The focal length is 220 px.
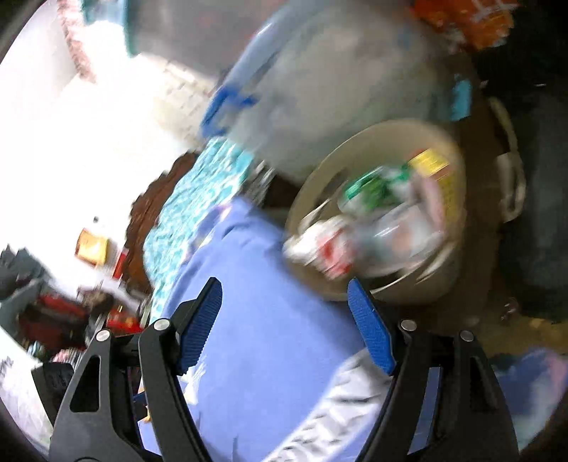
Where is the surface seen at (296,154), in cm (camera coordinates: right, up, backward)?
(2.5, 14.0, -39.6)

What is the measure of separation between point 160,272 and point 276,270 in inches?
62.63

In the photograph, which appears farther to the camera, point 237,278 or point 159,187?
point 159,187

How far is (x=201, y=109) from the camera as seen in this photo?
1.469m

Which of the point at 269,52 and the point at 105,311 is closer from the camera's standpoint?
the point at 269,52

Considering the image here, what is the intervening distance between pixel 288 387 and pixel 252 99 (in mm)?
321

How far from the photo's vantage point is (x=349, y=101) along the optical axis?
0.227 metres

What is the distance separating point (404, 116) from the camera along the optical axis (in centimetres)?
22.8

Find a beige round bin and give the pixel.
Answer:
[458,171]

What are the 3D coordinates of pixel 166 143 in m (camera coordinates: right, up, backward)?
(-1.352, 0.979, -2.142)

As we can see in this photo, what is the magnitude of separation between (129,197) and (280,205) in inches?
87.05

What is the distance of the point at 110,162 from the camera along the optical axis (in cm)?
182.2

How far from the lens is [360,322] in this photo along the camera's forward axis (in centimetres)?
9.2

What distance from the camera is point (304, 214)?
0.993 feet

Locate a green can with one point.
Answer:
[369, 187]

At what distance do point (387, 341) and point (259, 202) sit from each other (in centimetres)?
53.8

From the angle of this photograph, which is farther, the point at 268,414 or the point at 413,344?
the point at 268,414

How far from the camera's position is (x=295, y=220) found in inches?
11.57

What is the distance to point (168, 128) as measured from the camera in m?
2.074
